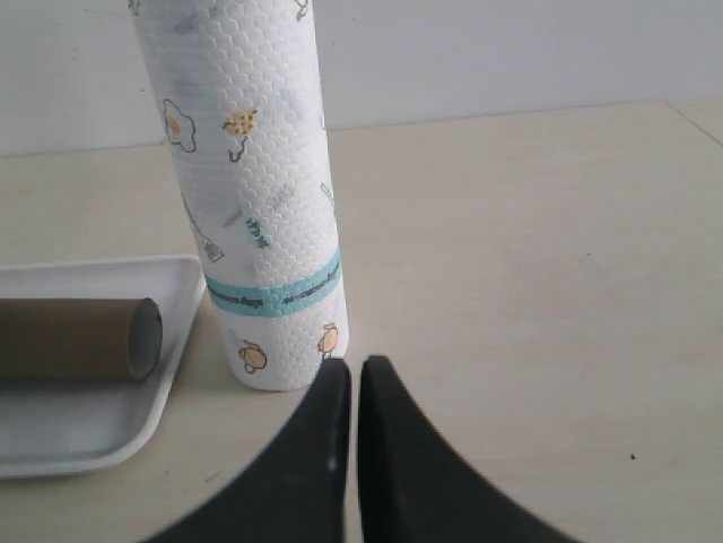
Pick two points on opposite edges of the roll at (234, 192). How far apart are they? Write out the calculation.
Actual size ≈ 7.7 cm
Edges: (182, 198), (331, 182)
Size in the image = √((331 − 182)² + (198 − 182)²) = 150 px
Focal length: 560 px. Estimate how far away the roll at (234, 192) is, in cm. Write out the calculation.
Depth = focal length × actual size ÷ size in the image = 560 × 7.7 ÷ 150 = 28.7 cm
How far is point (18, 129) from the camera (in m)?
0.670
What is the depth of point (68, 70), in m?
0.630
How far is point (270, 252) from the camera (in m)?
0.290
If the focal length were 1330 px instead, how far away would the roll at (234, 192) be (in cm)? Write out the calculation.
Depth = focal length × actual size ÷ size in the image = 1330 × 7.7 ÷ 150 = 68.3 cm
